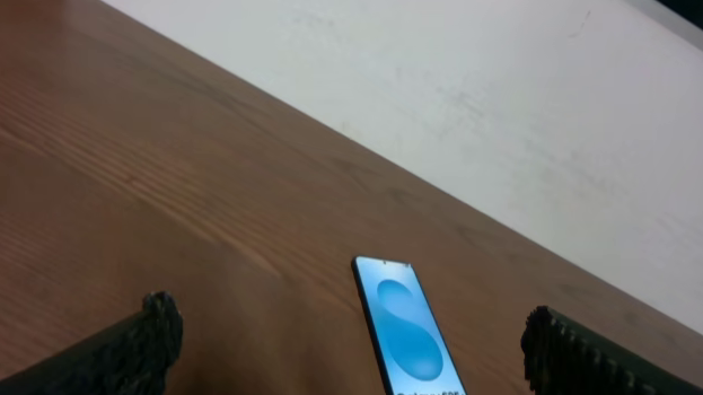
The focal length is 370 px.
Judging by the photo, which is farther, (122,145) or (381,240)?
(381,240)

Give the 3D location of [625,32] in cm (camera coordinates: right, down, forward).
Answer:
(36.9, -22.3, 48.7)

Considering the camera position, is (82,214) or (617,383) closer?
(617,383)

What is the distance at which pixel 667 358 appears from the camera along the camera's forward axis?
0.552m

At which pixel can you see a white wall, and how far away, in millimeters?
(498, 97), 551 millimeters

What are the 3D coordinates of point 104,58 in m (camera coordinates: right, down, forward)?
(-0.308, -0.173, 0.454)

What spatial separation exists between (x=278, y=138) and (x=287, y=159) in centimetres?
4.8

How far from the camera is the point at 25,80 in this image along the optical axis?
357 mm

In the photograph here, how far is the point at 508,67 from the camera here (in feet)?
1.735

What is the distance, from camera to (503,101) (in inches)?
21.69

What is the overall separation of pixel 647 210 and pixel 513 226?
0.208 m

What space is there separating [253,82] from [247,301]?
1.382 feet

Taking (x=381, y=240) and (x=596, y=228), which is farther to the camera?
(x=596, y=228)

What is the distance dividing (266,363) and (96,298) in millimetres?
118

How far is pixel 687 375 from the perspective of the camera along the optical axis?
1.772 feet

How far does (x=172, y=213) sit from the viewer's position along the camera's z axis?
1.036 feet

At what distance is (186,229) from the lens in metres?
0.311

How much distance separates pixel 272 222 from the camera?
368mm
